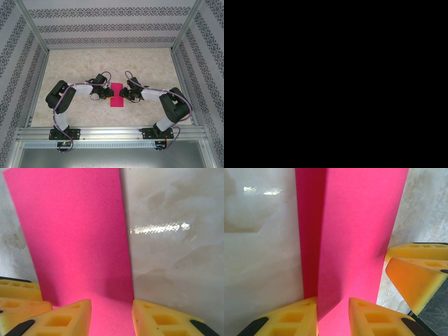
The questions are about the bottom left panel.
To face the paper seen at (73, 234) head-on, the hand should translate 3.0 cm to the left and 3.9 cm up.
The forward distance from the fingertips along the tool axis to the paper seen at (73, 234) is 3.4 cm.
